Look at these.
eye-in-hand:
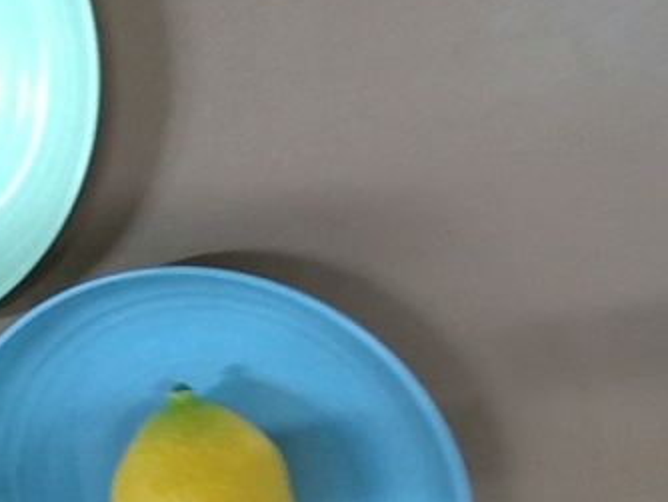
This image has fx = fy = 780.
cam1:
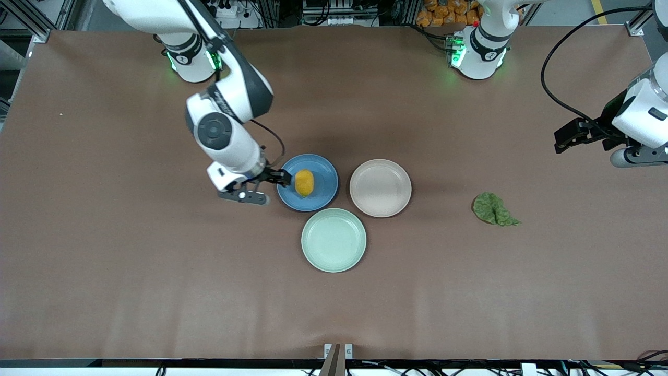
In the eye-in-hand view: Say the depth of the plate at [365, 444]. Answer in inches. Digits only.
10.8

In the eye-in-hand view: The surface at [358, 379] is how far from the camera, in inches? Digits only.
10.5

